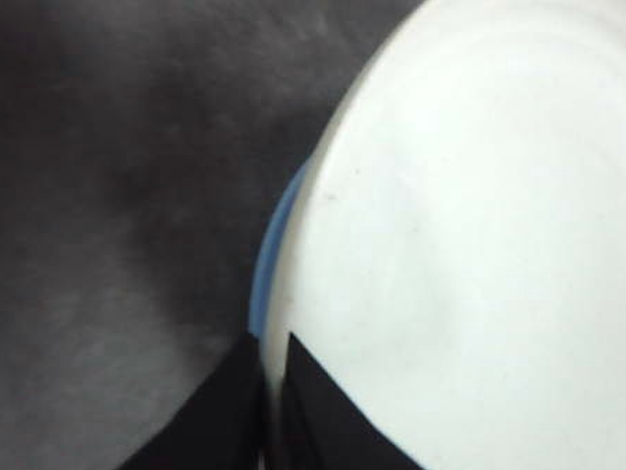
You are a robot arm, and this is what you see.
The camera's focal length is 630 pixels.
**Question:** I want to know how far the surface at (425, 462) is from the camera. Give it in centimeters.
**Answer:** 14.7 centimeters

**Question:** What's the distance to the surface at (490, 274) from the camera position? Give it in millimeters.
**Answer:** 158 millimeters

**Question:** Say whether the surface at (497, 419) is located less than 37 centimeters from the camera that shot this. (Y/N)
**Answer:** Y

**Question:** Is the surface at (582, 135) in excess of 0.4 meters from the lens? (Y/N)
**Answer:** N

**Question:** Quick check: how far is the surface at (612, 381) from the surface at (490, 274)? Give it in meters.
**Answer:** 0.070 meters

